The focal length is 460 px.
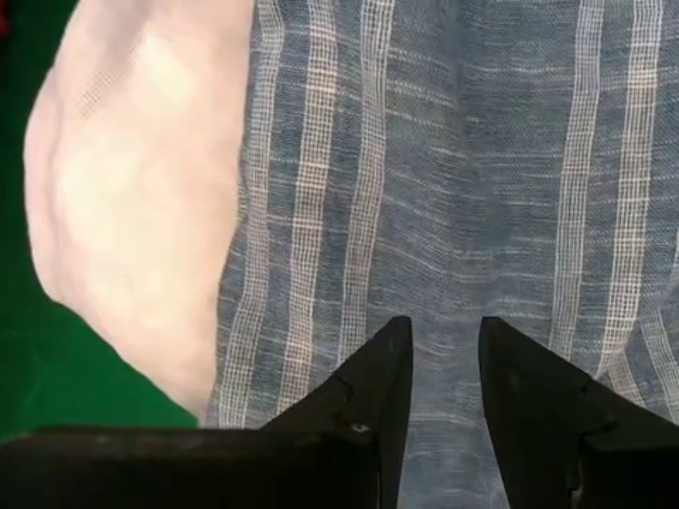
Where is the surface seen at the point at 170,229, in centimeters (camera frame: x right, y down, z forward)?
(-6.4, -0.9, 18.2)

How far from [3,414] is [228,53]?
0.820 feet

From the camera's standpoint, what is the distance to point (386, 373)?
0.074 meters

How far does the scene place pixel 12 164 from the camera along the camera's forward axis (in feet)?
0.972

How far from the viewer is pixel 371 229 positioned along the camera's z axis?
0.484ft

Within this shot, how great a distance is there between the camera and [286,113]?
0.473 ft

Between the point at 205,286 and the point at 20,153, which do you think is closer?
the point at 205,286

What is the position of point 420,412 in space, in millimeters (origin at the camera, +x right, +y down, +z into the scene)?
(27, 51, 146)

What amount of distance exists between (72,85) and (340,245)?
0.130 meters

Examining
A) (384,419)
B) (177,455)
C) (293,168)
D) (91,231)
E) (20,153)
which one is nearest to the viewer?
(177,455)

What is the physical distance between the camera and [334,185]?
145 millimetres

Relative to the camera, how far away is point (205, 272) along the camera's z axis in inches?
7.06

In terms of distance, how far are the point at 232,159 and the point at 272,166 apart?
0.039 m

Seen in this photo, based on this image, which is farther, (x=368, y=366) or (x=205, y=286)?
(x=205, y=286)

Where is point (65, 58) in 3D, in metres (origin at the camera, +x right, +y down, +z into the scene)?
(-0.108, -0.078, 0.194)

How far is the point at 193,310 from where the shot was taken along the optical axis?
183 mm

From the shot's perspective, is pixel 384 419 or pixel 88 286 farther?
pixel 88 286

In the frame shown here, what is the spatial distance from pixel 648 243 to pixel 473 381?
0.237 feet

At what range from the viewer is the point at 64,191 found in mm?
192

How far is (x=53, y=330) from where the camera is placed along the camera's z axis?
275mm

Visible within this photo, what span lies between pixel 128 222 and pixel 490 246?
0.137 meters

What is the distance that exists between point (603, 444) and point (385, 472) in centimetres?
3.0

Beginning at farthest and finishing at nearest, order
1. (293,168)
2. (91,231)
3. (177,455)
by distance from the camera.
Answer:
1. (91,231)
2. (293,168)
3. (177,455)
